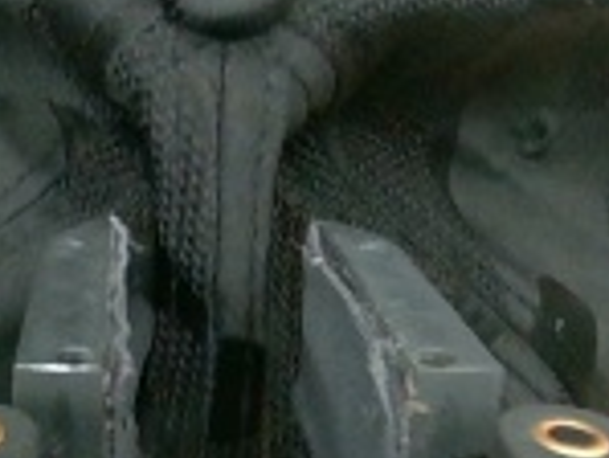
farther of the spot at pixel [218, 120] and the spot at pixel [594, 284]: the spot at pixel [594, 284]
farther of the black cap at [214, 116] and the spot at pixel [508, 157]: the spot at pixel [508, 157]
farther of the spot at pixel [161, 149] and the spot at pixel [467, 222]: the spot at pixel [467, 222]
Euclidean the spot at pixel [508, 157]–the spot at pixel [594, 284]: 3 centimeters
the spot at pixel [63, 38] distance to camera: 12 centimeters
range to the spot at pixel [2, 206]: 13 centimeters
